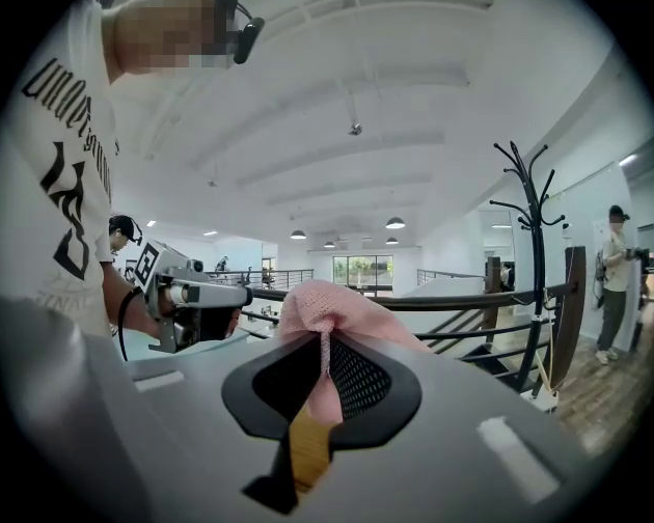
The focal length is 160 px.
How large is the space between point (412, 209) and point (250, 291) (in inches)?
244.29

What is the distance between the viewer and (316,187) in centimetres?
433.3

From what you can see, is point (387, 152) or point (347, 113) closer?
point (347, 113)

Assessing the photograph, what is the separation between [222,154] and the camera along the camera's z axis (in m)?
2.65

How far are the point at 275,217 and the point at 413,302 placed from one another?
5808 millimetres

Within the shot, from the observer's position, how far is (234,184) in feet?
12.77

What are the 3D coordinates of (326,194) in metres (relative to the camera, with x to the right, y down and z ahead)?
(-0.020, -2.111, 4.676)

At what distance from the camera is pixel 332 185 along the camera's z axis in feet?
13.90

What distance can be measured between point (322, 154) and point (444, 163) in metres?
2.75

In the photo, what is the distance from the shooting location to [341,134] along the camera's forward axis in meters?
2.52

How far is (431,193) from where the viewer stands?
152.03 inches

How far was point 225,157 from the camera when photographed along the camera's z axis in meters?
2.76

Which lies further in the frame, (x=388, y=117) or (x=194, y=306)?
(x=388, y=117)

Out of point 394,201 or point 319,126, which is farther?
point 394,201

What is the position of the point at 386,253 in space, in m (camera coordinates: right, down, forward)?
(2.740, -0.348, 6.898)

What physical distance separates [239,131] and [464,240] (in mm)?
5090

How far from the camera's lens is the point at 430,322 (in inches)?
79.81
